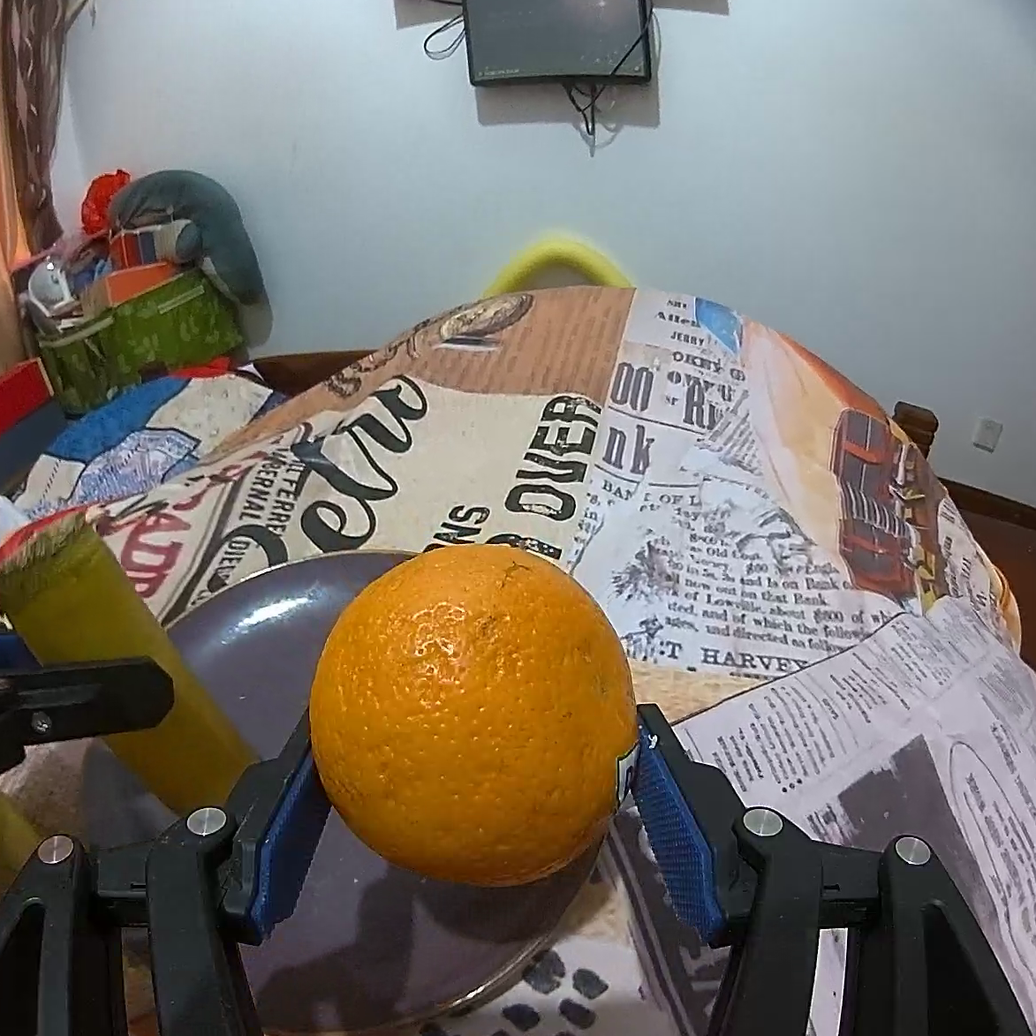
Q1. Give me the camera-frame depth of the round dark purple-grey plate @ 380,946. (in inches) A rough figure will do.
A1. 5 in

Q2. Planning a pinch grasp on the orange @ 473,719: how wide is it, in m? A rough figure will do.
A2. 0.06 m

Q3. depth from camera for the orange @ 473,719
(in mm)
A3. 78 mm

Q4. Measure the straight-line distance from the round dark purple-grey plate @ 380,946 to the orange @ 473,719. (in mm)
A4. 101 mm

